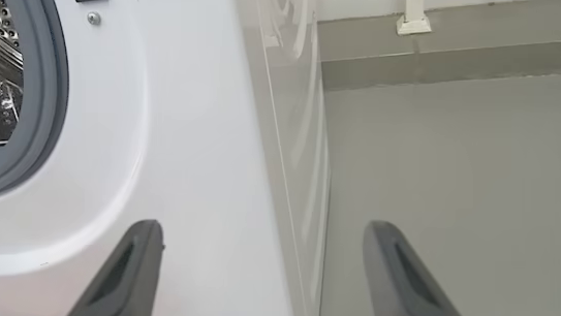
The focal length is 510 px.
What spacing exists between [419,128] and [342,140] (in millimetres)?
155

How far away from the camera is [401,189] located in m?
0.875

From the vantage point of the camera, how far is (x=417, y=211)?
823mm

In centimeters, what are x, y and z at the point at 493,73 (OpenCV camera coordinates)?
(46.4, -18.4, 115.9)

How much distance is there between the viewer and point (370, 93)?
1.209 meters

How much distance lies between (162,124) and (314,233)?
0.333 metres

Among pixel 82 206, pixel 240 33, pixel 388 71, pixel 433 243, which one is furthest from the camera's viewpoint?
pixel 388 71

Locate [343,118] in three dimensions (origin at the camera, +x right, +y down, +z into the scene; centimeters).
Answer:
(13.3, -8.6, 111.9)

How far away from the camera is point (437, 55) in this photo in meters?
1.159

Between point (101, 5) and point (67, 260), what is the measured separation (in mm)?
237

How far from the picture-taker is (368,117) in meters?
1.109

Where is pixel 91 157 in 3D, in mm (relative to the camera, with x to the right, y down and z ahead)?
(-153, -1, 400)

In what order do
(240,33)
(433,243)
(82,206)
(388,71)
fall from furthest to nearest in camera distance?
(388,71) → (433,243) → (82,206) → (240,33)

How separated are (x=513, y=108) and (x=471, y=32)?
0.264 m

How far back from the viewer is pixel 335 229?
80.7cm

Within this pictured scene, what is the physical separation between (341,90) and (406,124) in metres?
0.235

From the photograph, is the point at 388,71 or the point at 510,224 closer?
the point at 510,224

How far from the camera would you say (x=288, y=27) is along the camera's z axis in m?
0.490

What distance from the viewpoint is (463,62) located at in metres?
1.158

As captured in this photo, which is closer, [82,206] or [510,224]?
[82,206]

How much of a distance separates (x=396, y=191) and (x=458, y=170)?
12.2 centimetres

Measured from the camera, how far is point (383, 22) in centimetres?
135.2

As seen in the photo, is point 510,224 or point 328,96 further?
point 328,96
